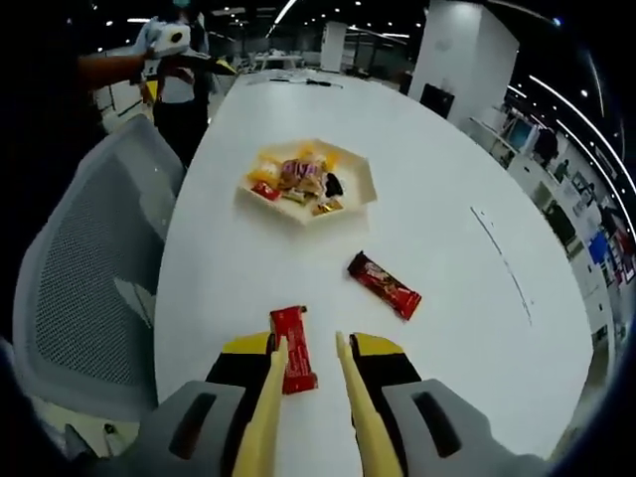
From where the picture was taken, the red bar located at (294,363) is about 16.7 cm away.
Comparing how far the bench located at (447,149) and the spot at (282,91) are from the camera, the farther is the spot at (282,91).
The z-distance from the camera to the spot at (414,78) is 217.7 cm.
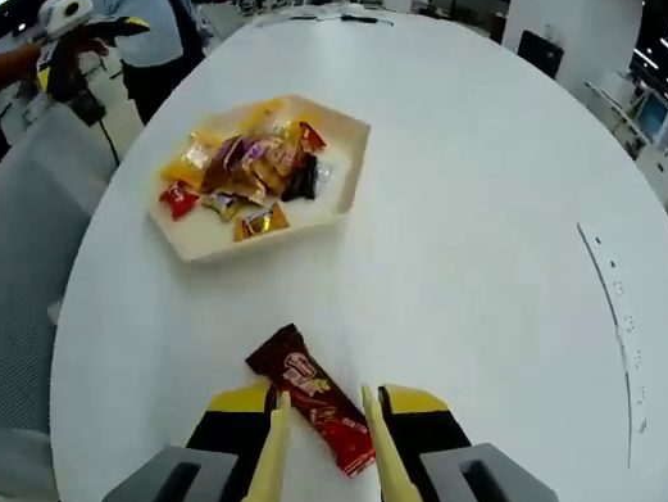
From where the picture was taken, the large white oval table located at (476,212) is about 22.2 cm away.
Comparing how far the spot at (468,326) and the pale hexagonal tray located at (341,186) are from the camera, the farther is the pale hexagonal tray located at (341,186).
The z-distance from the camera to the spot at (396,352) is 15.9 cm.
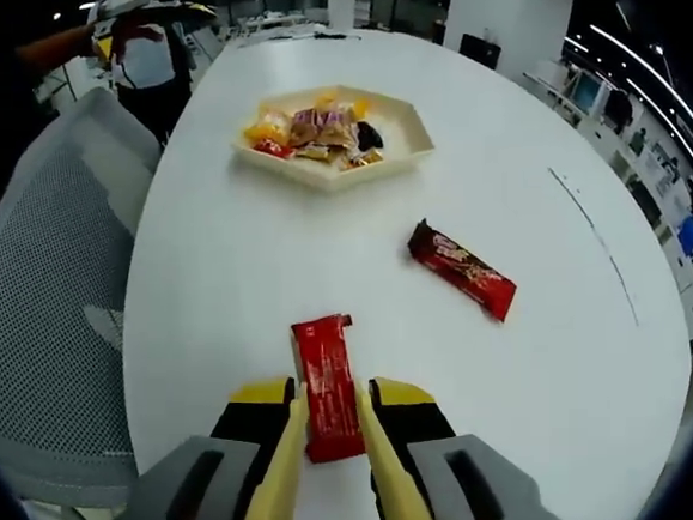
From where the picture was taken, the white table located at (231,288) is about 16.6 cm away.
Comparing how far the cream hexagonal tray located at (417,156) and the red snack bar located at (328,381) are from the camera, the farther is the cream hexagonal tray.
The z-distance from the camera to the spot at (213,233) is 19.1 cm.
